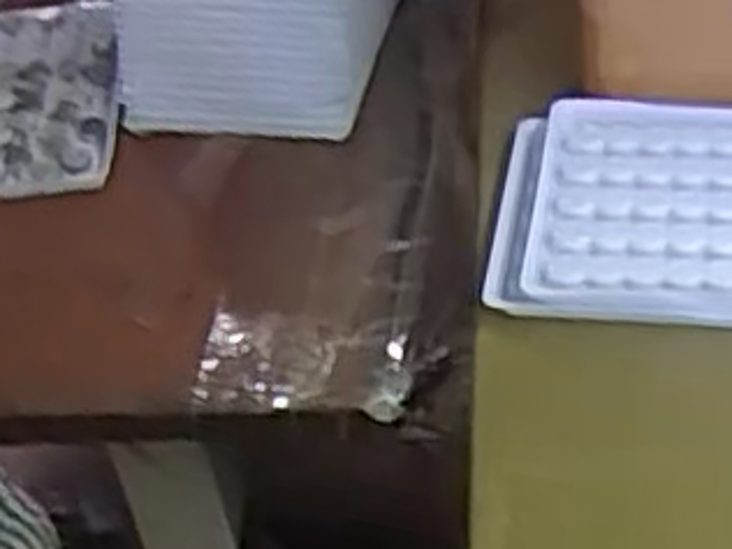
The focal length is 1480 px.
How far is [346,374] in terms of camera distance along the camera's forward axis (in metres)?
0.494

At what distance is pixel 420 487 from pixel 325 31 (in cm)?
55.1

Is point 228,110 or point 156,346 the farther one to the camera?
point 228,110

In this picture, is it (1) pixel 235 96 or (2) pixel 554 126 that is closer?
(2) pixel 554 126

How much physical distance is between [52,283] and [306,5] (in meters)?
0.138

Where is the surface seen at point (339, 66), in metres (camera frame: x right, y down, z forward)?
(-0.010, -0.078, 0.560)

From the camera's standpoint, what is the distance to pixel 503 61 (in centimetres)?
56.1

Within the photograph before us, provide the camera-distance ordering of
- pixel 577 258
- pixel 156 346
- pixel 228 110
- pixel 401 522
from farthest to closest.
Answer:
pixel 401 522 > pixel 228 110 > pixel 156 346 > pixel 577 258

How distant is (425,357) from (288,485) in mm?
596

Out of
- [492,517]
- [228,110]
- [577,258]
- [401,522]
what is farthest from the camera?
[401,522]

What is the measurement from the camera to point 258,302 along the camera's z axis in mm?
530

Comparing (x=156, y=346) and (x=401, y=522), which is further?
(x=401, y=522)

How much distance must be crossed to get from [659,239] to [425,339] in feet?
0.311

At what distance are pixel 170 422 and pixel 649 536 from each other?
188mm

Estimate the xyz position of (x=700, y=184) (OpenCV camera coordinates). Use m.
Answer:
(0.105, -0.029, 0.464)

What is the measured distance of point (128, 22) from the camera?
582 millimetres

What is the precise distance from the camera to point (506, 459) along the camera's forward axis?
0.404 m

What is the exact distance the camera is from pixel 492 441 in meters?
0.411

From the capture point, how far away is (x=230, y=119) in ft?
1.952

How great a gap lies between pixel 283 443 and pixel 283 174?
511 mm

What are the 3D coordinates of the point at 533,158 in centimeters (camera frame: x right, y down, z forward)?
(5.6, -3.8, 49.1)

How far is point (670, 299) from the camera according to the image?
42.9 centimetres

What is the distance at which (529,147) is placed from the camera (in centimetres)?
49.7
